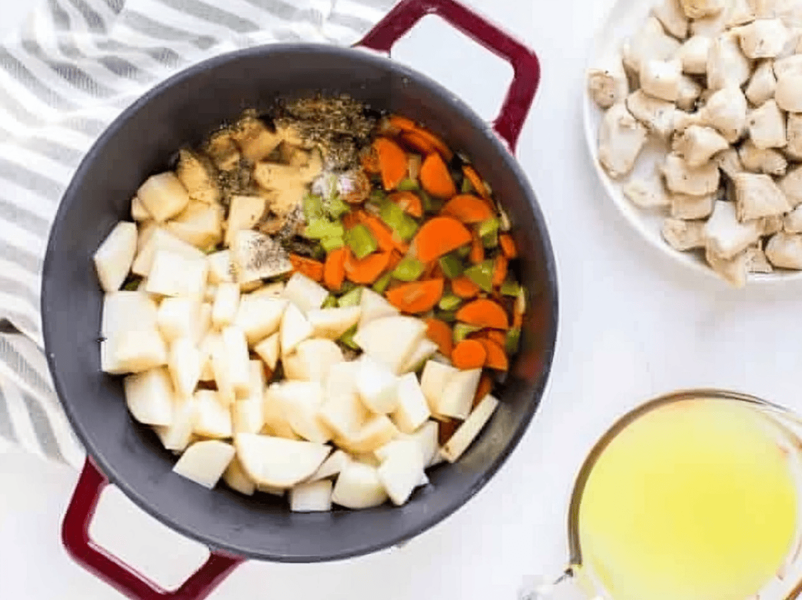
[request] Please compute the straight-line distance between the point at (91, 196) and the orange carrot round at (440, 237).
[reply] 0.167 m.
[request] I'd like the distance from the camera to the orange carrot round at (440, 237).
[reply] 0.923 m.
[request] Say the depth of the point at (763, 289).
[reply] 0.981 m.
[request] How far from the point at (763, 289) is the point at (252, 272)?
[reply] 0.265 m.
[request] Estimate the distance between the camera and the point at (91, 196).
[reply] 0.886 m.
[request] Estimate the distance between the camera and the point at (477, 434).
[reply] 0.924 m.
